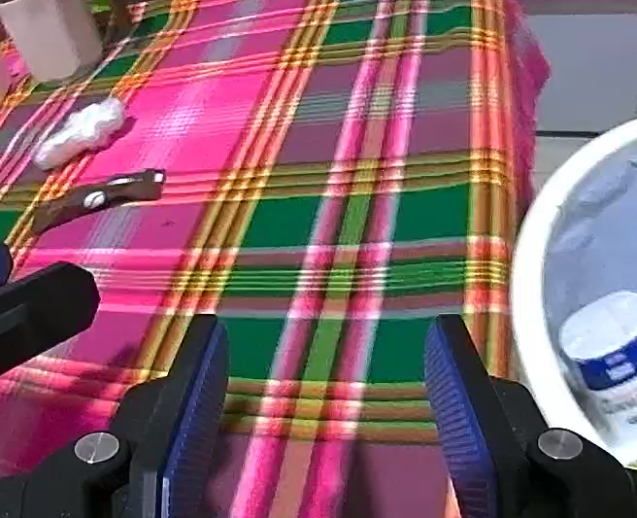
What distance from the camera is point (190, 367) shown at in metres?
0.10

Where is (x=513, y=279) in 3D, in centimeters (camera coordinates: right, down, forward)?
(7.9, 0.9, 23.6)

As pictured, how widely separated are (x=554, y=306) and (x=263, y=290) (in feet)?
0.46

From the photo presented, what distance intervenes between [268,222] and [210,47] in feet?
0.75

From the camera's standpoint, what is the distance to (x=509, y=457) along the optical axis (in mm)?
80

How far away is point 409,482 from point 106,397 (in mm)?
137

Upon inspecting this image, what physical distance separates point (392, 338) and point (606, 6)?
0.80 metres

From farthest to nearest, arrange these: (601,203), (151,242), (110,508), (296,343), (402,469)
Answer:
(151,242), (601,203), (296,343), (402,469), (110,508)

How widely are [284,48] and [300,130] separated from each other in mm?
110

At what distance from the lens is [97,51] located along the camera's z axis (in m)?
0.50

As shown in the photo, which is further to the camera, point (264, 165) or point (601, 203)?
point (264, 165)

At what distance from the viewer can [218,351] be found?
0.12m

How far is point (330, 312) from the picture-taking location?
0.849 ft

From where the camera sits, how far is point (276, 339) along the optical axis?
25.5 centimetres

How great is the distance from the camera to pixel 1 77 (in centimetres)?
50.8

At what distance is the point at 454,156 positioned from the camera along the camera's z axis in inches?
11.98

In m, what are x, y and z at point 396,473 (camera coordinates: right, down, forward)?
(0.027, 0.077, 0.202)

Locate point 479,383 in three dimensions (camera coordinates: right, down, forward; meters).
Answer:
(0.027, 0.021, 0.097)

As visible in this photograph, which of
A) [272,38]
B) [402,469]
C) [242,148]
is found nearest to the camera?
[402,469]

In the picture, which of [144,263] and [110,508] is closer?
[110,508]

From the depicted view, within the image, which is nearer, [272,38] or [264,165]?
[264,165]

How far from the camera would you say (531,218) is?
0.25m
